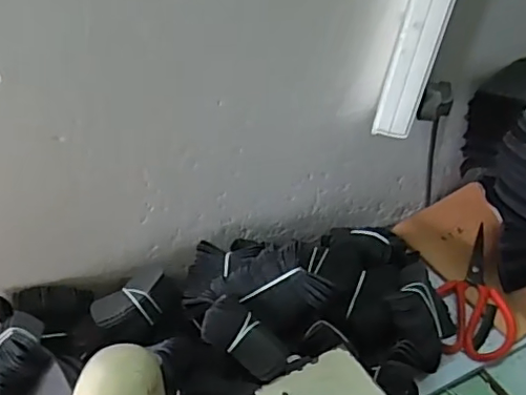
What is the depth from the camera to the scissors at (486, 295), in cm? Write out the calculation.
Edge pixels: (480, 224), (492, 363)
Actual span across the view: about 16.7 cm
Span in the image = sqrt((492 - 480)^2 + (363 - 224)^2) = 140 px
Focal length: about 580 px
Depth = focal length * actual span / span in the image = 580 * 16.7 / 140 = 69.2 cm
